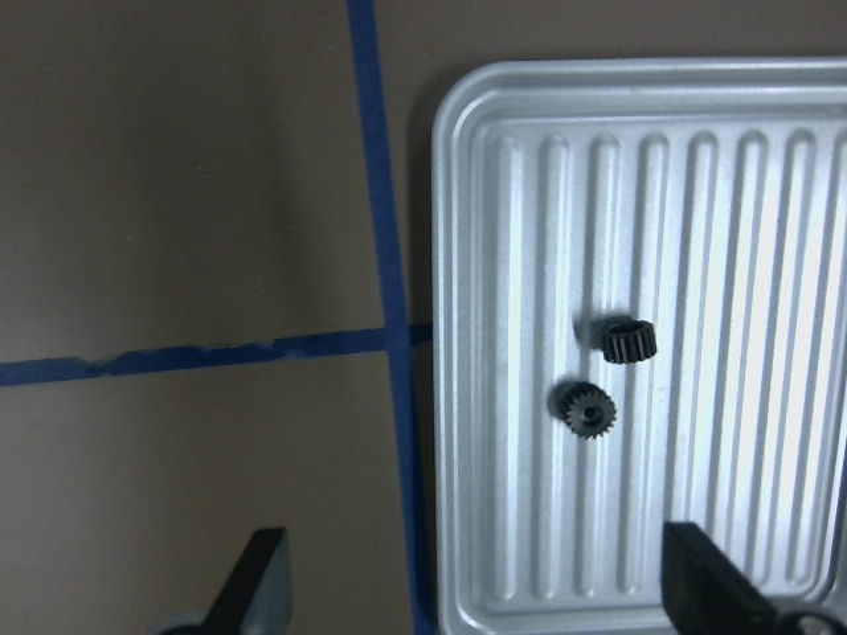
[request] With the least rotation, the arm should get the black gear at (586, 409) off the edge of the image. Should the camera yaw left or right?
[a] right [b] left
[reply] b
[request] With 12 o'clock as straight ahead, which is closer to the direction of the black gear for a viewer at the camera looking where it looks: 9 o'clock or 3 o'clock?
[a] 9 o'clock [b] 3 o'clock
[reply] b
